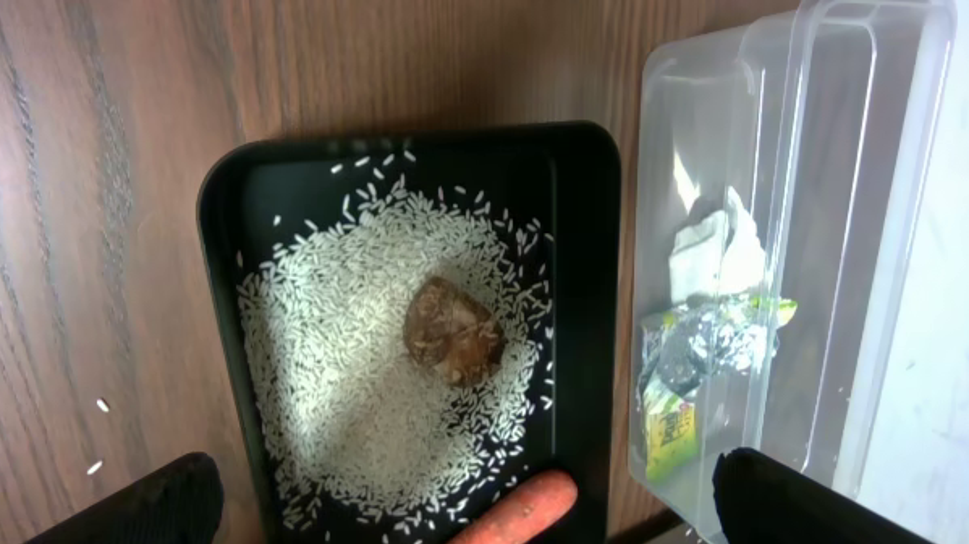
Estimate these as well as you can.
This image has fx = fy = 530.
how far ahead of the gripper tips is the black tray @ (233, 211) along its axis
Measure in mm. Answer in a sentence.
Only counting the approach direction, the black tray @ (233, 211) is forward of the fingertip plane by 133 mm.

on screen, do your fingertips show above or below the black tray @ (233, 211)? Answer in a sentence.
The fingertips appear below the black tray @ (233, 211) in the photo.

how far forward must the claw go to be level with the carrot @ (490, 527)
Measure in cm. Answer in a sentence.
Counting only the direction the gripper points, the carrot @ (490, 527) is ahead of the jaw tips by 14.5 cm.

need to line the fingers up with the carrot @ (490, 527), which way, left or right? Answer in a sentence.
For alignment with the carrot @ (490, 527), the direction of travel is right.

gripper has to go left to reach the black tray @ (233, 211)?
Yes.

